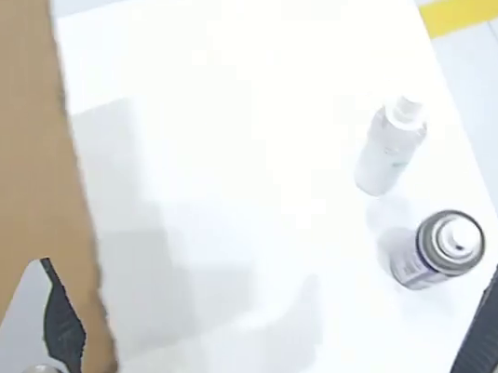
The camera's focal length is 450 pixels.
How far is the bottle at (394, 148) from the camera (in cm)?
32.6
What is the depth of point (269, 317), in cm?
36.9
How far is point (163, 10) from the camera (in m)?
0.443
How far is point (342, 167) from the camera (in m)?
0.398
